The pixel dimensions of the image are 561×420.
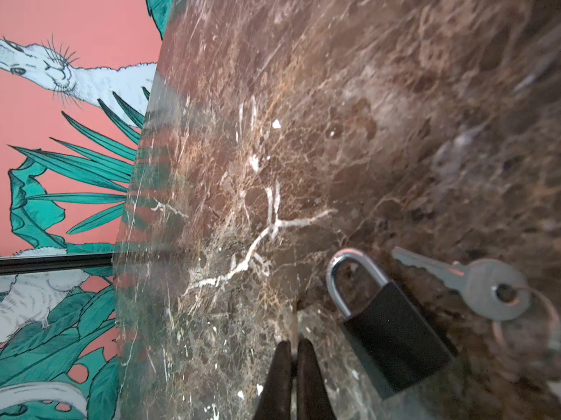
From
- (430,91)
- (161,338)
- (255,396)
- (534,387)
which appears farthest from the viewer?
(161,338)

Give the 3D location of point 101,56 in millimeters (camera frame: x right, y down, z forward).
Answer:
(-287, -231, 403)

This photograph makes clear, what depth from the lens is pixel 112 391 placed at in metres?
0.61

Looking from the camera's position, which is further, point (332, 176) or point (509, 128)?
point (332, 176)

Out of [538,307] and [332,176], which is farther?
[332,176]

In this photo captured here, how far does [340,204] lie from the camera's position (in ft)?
0.37

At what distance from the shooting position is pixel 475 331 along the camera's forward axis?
7.1cm

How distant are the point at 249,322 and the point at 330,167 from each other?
0.12 metres

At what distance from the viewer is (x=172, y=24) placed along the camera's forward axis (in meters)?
0.34

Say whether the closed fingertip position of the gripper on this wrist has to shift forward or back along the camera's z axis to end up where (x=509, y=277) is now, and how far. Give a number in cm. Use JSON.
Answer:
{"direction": "back", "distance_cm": 2.8}

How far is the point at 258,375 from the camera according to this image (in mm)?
157

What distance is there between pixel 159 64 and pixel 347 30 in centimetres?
37.8

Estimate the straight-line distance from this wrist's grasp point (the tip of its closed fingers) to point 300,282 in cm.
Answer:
4.2

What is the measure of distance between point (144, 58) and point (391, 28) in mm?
461

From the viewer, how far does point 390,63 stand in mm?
97

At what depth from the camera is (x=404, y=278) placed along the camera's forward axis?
88mm

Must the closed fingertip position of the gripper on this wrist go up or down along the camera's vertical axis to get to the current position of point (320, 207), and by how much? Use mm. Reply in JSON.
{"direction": "up", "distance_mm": 54}

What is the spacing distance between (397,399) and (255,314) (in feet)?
0.32

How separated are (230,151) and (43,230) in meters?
0.70

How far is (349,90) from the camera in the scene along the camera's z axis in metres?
0.11

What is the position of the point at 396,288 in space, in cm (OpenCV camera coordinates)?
(4.1, 2.6, 8.1)

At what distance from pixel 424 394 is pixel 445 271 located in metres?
0.04

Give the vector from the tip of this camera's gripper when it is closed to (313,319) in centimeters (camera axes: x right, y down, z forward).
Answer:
(1.4, 0.1, 3.0)

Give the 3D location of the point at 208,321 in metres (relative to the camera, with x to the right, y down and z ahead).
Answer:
(-0.066, 0.097, 0.219)

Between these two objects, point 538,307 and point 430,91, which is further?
point 430,91

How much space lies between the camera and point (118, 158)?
0.54m

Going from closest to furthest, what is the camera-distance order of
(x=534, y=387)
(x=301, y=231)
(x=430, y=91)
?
(x=534, y=387) < (x=430, y=91) < (x=301, y=231)
